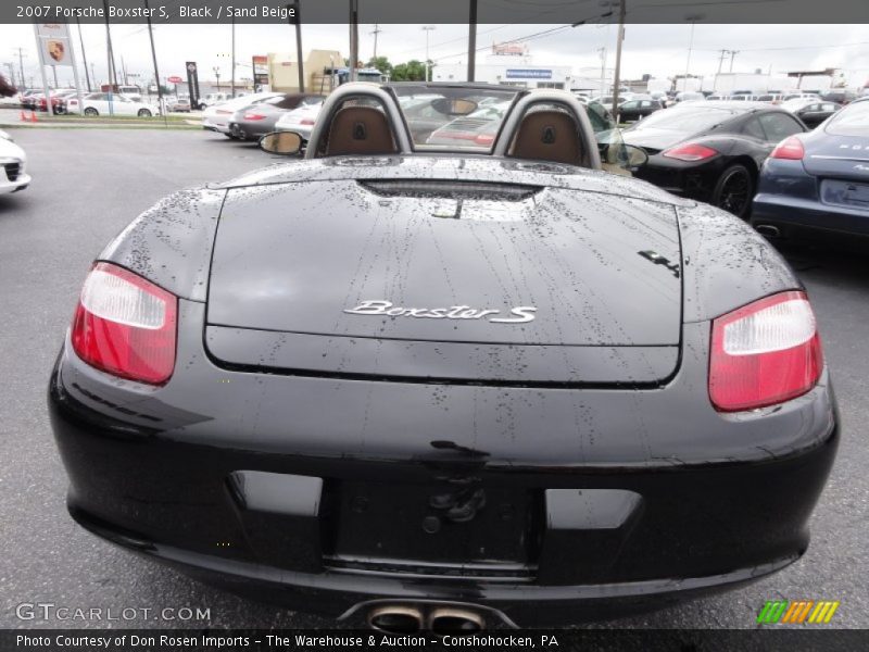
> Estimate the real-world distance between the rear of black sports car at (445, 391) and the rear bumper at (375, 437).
0.17 m.
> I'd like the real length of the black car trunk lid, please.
1.04 m.
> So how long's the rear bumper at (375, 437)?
1.53 m.
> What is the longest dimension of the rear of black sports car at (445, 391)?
1.63 m.
